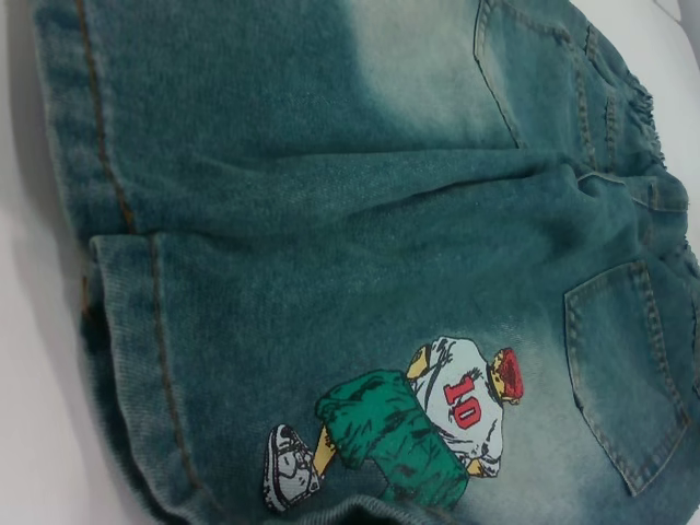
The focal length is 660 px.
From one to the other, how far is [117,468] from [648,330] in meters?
0.361

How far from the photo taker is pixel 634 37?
638 millimetres

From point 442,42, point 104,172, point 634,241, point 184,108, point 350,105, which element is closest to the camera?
point 104,172

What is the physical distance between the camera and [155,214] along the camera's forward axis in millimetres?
177

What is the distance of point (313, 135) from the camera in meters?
0.253

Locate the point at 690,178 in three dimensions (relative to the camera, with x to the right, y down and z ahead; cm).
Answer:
(33.4, -8.4, 64.5)

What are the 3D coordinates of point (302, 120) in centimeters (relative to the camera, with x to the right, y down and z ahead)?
(-1.5, -5.5, 25.0)

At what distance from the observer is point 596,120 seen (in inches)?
17.99

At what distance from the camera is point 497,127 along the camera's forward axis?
357 millimetres

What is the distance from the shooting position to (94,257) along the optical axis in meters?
0.167

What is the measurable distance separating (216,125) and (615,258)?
0.931 feet

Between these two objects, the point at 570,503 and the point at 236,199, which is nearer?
the point at 236,199

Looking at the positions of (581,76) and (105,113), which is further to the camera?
(581,76)

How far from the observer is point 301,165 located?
21.7 centimetres

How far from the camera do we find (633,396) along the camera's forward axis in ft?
1.276

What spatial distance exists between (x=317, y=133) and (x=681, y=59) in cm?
66.7

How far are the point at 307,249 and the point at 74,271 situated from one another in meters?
0.076

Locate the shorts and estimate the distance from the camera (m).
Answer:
(120, 360), 0.163 m
